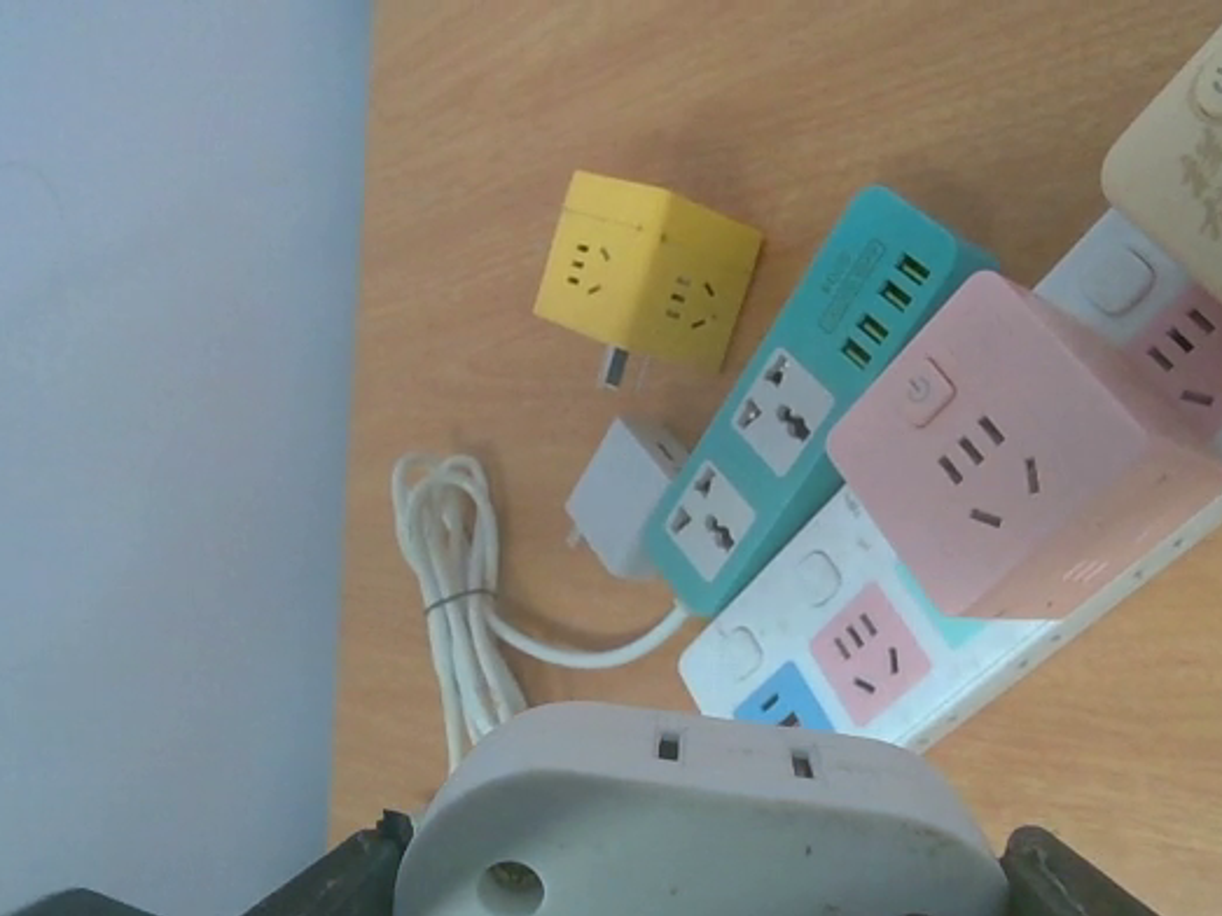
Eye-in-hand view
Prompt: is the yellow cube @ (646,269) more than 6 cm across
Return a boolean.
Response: true

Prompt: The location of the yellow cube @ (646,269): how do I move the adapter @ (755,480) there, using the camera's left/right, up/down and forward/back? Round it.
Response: left: 4 cm, up: 8 cm and forward: 1 cm

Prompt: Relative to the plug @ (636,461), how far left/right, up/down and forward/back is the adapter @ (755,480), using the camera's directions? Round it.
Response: right: 4 cm, down: 1 cm and back: 5 cm

